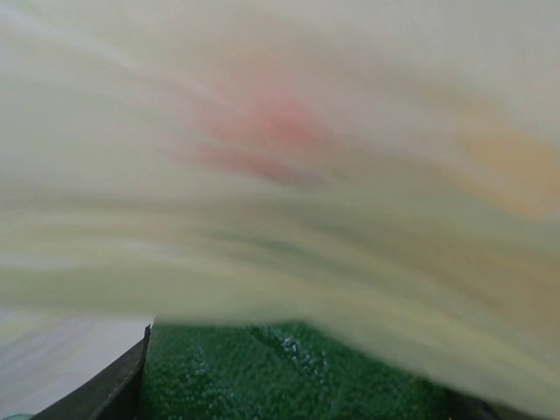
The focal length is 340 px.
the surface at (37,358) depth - 0.246 m
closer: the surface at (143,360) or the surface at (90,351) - the surface at (143,360)
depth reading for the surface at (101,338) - 0.232 m
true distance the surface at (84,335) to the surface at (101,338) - 0.018 m
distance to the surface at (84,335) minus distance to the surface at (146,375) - 0.176 m
